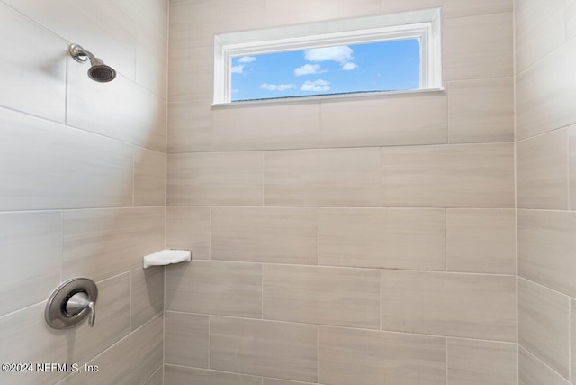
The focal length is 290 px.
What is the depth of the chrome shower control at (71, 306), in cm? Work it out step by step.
Edges: (46, 304), (96, 304)
Actual span ≈ 14.9 cm
Span in the image = 96 - 46 = 50 px
Distance from the camera = focal length × actual span / span in the image = 290 × 14.9 / 50 = 86.4 cm
